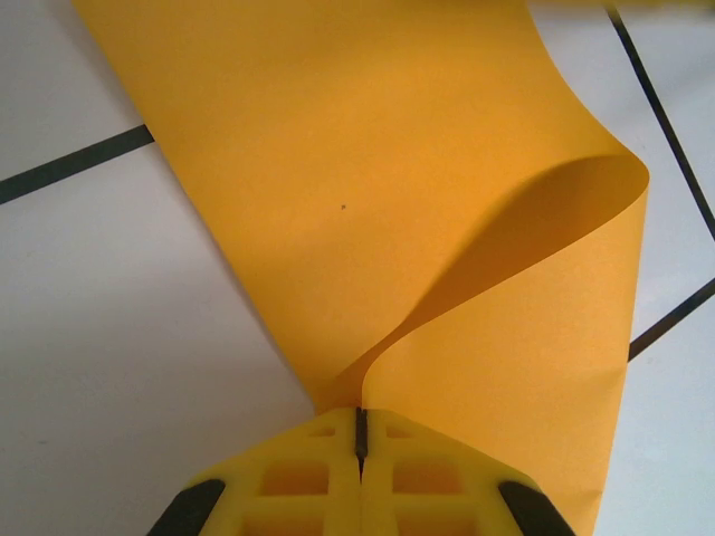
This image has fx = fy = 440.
### Tell me how far into the scene the spot at pixel (132, 78) sits, measured from the camera. A rough figure will do.
About 9 centimetres

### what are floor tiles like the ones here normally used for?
They're used to cover a floor with a hard surface that's easy to clean.

### Compare the spot at pixel (607, 370) with the spot at pixel (85, 332): which one is closer to the camera?
The spot at pixel (85, 332)

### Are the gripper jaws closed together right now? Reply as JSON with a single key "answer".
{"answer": "yes"}

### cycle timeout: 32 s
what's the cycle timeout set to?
32 seconds

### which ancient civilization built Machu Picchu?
The Inca built Machu Picchu in the 15th century.

### Find the depth of the spot at pixel (474, 208). A rough figure will do.
About 10 centimetres

### Give the depth of the sheet at (336, 168) relative to the camera. A rough figure will do.
About 9 centimetres

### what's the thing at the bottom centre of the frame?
It's the robot's yellow gripper.

